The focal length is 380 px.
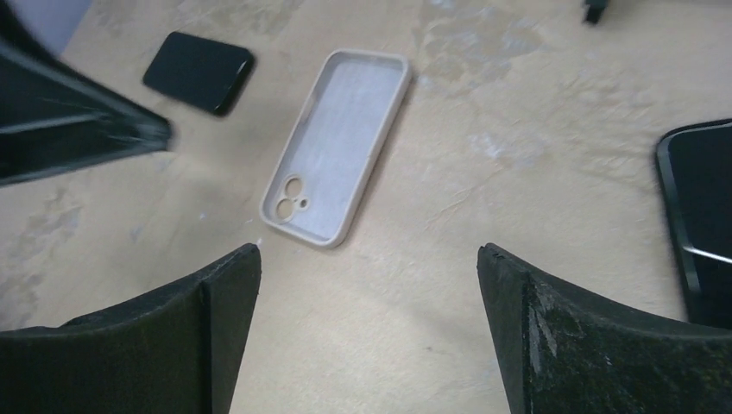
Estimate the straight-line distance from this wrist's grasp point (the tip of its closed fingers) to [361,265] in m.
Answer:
0.10

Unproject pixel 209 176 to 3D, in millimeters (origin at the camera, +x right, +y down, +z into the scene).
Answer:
(-146, -33, 333)

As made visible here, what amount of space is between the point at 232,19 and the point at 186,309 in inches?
15.09

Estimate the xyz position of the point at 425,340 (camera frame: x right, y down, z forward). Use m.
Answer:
(0.031, 0.075, 0.222)

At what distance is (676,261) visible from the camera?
0.600ft

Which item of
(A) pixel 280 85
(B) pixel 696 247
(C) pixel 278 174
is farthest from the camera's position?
(A) pixel 280 85

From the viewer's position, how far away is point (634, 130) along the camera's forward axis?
0.21 metres

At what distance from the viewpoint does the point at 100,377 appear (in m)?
0.06

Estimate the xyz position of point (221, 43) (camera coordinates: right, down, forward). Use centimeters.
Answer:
(-15.0, -16.7, 36.7)

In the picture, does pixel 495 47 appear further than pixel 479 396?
Yes

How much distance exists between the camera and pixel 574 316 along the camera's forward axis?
3.14 inches

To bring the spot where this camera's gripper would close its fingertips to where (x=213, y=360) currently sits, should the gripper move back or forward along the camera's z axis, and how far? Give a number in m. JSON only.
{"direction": "back", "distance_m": 0.044}

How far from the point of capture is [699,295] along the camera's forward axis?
0.555ft

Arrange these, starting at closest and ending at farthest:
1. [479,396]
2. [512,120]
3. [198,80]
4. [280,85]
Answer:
[479,396]
[512,120]
[280,85]
[198,80]

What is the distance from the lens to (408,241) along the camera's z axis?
9.56 inches

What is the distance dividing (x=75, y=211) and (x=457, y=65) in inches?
16.45

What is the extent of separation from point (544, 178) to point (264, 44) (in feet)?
0.92

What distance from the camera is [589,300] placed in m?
0.09

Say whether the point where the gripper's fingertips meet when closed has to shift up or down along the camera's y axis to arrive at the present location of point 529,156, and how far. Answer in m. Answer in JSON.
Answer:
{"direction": "up", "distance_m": 0.050}

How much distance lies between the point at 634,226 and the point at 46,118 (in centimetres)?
30.3

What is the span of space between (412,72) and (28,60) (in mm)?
219

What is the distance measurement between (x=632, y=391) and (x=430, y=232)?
0.582ft

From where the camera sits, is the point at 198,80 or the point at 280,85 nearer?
the point at 280,85

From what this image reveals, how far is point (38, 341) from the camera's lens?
5.1 centimetres

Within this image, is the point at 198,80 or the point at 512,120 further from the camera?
the point at 198,80

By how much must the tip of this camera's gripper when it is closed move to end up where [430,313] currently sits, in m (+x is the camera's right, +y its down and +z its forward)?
(0.036, 0.045, 0.076)

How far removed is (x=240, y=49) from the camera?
0.35 metres
